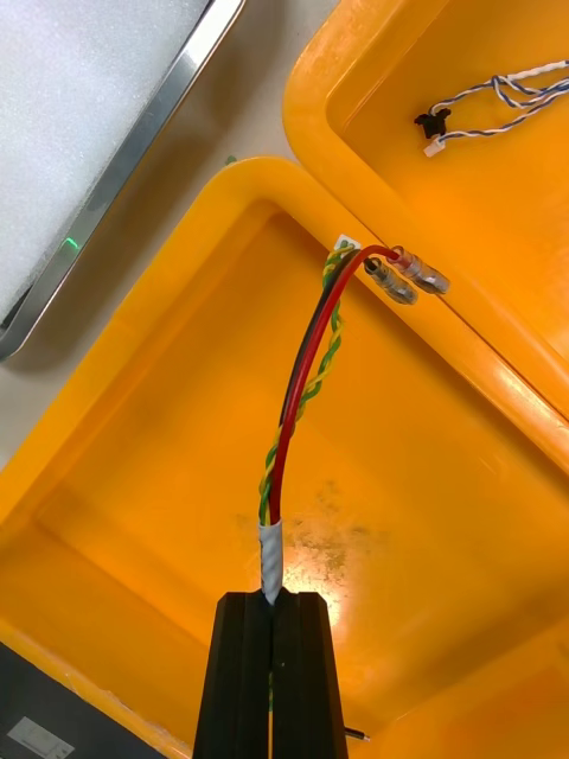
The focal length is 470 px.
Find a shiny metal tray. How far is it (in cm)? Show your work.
Position in the image: (144, 134)
Endpoints: (105, 169), (126, 183)
Span in pixels = sqrt((126 - 105)**2 + (183 - 169)**2) = 25 px
Real span ~ 1.1 cm
Distance from the camera = focal length * real span / span in pixels = 470 * 1.1 / 25 = 20.7 cm
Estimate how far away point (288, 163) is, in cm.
16.4
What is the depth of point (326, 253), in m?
0.24
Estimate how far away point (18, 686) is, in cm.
156.5
